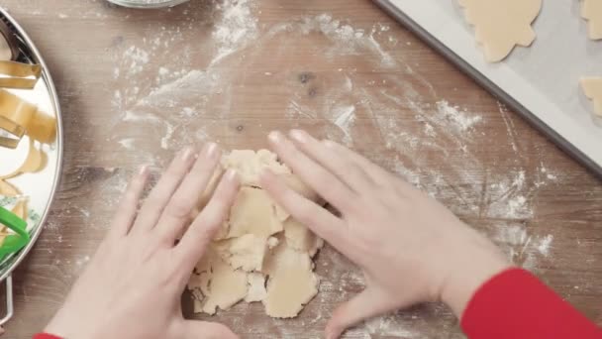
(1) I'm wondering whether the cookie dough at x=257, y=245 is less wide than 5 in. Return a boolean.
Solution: true
